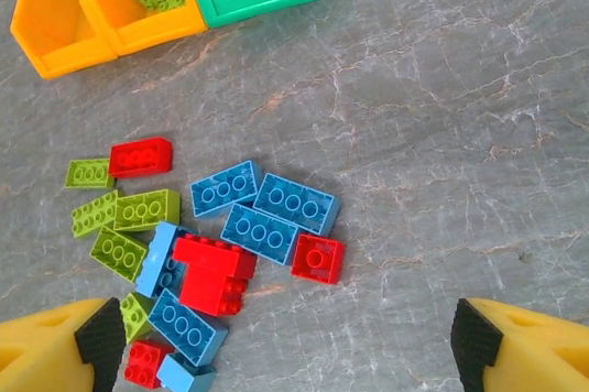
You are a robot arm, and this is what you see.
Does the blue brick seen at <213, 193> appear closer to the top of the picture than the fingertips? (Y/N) Y
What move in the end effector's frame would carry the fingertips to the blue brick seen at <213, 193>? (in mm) 65 millimetres left, 126 millimetres down and 264 millimetres forward
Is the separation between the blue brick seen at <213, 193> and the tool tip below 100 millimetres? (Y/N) N
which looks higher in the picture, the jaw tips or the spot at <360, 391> The jaw tips
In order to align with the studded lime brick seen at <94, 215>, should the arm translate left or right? Left
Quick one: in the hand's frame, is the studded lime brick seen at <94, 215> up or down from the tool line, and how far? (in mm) 179 millimetres down
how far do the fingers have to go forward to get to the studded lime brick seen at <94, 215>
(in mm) Roughly 306 millimetres
